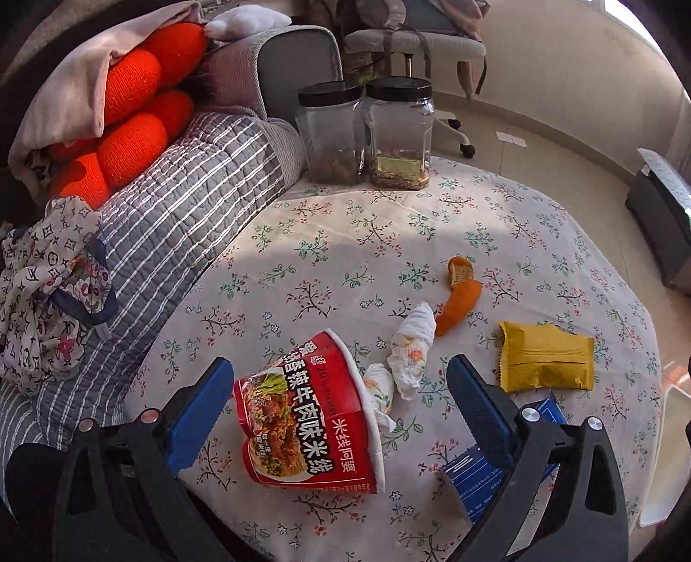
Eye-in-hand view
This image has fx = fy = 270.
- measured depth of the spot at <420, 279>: 28.2 cm
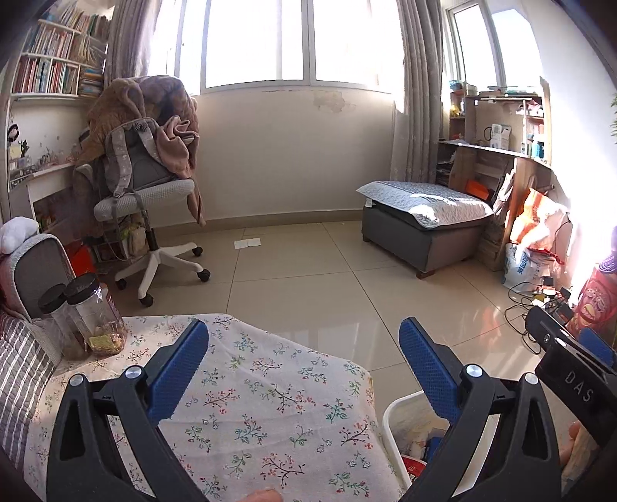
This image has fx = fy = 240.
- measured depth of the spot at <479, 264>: 116.0 cm
